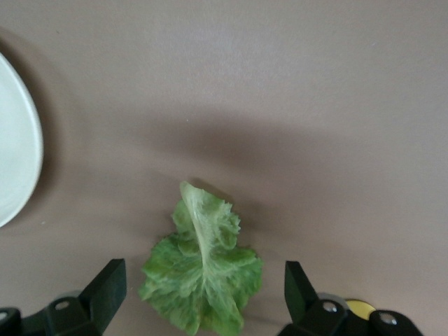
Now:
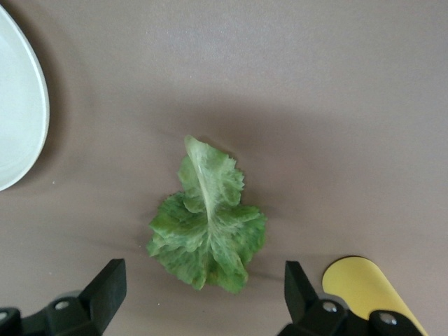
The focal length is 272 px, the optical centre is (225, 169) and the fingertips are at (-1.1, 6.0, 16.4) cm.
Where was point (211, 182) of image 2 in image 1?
[206, 227]
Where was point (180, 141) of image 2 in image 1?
[176, 184]
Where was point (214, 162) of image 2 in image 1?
[210, 207]
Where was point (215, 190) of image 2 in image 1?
[211, 234]
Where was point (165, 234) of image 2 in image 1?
[158, 279]
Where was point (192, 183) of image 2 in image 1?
[186, 226]
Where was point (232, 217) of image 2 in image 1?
[228, 261]
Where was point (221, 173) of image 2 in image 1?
[217, 217]
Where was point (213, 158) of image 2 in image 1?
[209, 204]
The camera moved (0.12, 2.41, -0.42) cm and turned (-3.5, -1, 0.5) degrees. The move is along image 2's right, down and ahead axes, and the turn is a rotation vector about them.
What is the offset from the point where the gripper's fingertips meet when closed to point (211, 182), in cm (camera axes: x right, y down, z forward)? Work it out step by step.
In image 1: (206, 227)
Lens distortion: small
Without the rotation = (206, 227) rotated by (3.5, 1, -0.5) degrees = (211, 210)
Disparity in y = 210 - 182 = 28 px
Pixels from centre = 210 - 169 = 41 px
Depth = (focal length * move down - pixels from centre * move ahead) / disparity = (272 * 2.41 - 41 * (-0.42)) / 28 = (655.52 - (-17.22)) / 28 = 672.74 / 28 = 24.0 cm
Right of the camera = (x - centre x) * depth / focal length = (211 - 225) * 24.0 / 272 = -1.2 cm
Down from the camera = (y - centre y) * depth / focal length = (182 - 169) * 24.0 / 272 = 1.1 cm
From the fingertips = (right, down, depth) - fingertips = (-1.2, 1.1, 24.0) - (-1.1, 6.0, 16.4) = (-0.1, -4.9, 7.6) cm
If I closed now, would that point be between the fingertips? no
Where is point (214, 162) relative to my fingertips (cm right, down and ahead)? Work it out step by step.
In image 1: (210, 207)
Lens distortion: small
Without the rotation = (210, 207) rotated by (3.5, 1, -0.5) degrees = (215, 190)
Disparity in y = 190 - 162 = 28 px
Pixels from centre = 190 - 169 = 21 px
Depth = (focal length * move down - pixels from centre * move ahead) / disparity = (272 * 2.41 - 21 * (-0.42)) / 28 = (655.52 - (-8.82)) / 28 = 664.34 / 28 = 23.7 cm
Right of the camera = (x - centre x) * depth / focal length = (214 - 225) * 23.7 / 272 = -1.0 cm
Down from the camera = (y - centre y) * depth / focal length = (162 - 169) * 23.7 / 272 = -0.6 cm
From the fingertips = (right, down, depth) - fingertips = (-1.0, -0.6, 23.7) - (-1.1, 6.0, 16.4) = (0.1, -6.6, 7.3) cm
If I closed now, would that point be between the fingertips? no
